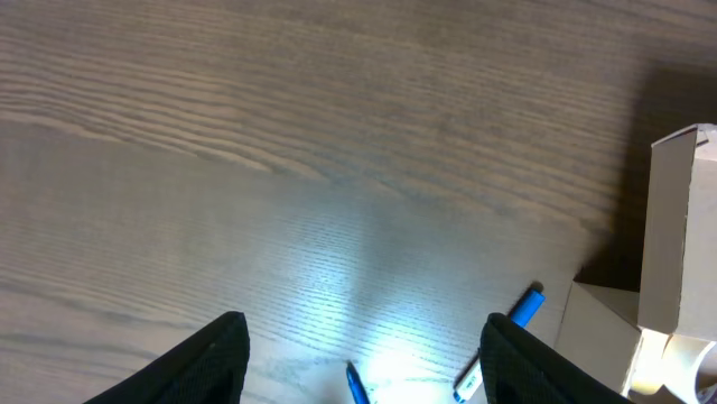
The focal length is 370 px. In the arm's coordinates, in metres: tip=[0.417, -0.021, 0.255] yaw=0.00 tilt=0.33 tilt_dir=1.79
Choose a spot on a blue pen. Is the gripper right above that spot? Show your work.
Blue pen: at (352, 376)
Spot straight below the gripper: (379, 201)
Error right in the picture ≈ -0.024 m
Error up in the picture ≈ -0.188 m
Picture right, in the arm's axes = (cos(yaw), sin(yaw)) = (cos(0.00), sin(0.00)) = (1.000, 0.000)
Picture up, in the arm's axes = (-sin(yaw), cos(yaw)) = (0.000, 1.000)
Move = error right × picture right + error up × picture up = -0.024 × (1.000, 0.000) + (-0.188) × (0.000, 1.000) = (-0.024, -0.188) m
Target = tip + move = (0.417, -0.021) + (-0.024, -0.188) = (0.393, -0.209) m
Length of the move = √((-0.024)² + (-0.188)²) = 0.190 m
Lined up (within 0.02 m)? 0.190 ≥ 0.02, so no
